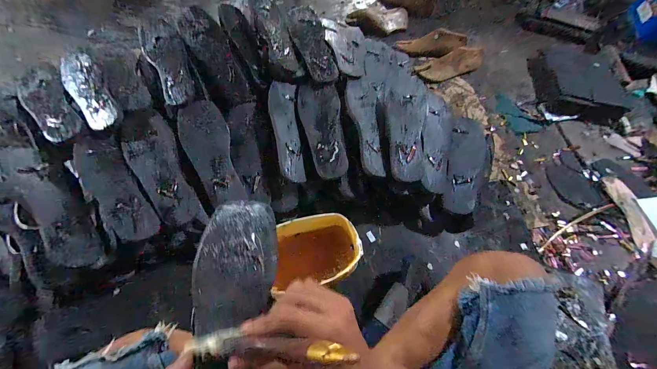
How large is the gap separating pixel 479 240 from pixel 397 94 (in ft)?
1.25

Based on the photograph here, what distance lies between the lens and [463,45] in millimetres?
887

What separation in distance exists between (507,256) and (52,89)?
929mm

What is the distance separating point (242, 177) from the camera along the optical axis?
0.60m

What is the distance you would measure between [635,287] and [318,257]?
689mm

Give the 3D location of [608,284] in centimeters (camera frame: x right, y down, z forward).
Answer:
(61.1, 21.9, 61.2)

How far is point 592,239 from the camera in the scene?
2.149 ft

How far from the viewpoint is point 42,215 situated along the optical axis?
0.49 metres

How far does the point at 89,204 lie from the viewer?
522 mm

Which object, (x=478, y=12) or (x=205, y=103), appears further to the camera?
(x=478, y=12)

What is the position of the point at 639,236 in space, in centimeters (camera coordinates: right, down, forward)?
(71.1, 12.0, 64.2)

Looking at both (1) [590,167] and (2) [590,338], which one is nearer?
(2) [590,338]

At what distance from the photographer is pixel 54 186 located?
20.24 inches

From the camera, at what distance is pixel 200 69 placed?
629 mm

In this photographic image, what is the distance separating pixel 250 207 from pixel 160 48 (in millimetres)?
519

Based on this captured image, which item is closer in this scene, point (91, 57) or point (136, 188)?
point (136, 188)

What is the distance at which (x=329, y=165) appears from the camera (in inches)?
23.87

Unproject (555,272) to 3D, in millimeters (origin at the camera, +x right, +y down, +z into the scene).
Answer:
(492, 191, 609)

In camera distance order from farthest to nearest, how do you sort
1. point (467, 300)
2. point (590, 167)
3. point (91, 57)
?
point (590, 167)
point (91, 57)
point (467, 300)

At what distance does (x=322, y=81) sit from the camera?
2.177ft

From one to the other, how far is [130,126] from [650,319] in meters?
1.15

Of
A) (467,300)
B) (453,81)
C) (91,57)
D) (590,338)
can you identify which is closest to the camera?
(467,300)

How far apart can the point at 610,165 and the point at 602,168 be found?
0.087ft
